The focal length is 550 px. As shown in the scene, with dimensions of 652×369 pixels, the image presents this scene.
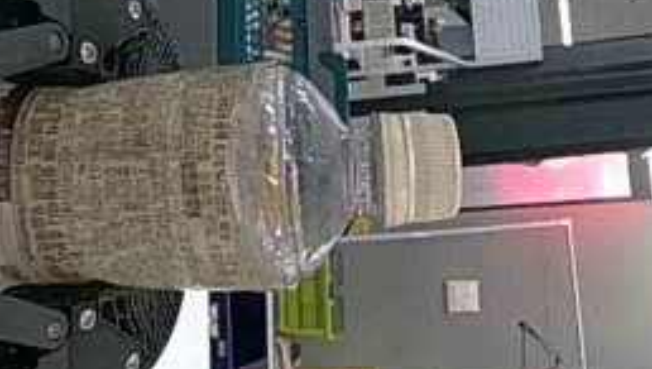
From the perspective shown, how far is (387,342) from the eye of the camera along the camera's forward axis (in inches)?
86.76

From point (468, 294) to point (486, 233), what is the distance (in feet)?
0.821

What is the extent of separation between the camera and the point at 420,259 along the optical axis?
2189mm

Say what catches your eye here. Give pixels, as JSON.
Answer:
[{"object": "beige-capped bottle", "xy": [140, 180]}]

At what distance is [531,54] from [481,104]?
219 mm

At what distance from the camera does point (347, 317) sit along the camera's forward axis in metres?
2.261

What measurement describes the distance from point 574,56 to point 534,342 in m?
1.125

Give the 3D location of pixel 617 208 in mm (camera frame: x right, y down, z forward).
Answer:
(1119, 92, 1997)

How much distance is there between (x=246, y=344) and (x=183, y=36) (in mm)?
1881

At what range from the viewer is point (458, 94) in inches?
57.72

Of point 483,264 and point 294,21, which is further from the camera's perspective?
point 483,264

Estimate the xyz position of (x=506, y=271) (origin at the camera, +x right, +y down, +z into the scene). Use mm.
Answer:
(711, 342, 2089)

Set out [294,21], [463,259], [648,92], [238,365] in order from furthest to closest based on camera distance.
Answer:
[463,259]
[238,365]
[648,92]
[294,21]

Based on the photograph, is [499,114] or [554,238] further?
[554,238]

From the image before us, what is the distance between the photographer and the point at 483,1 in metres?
1.553

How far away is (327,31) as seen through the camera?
1.943 feet

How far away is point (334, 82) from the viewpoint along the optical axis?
0.583 metres

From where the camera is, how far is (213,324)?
182.6 cm
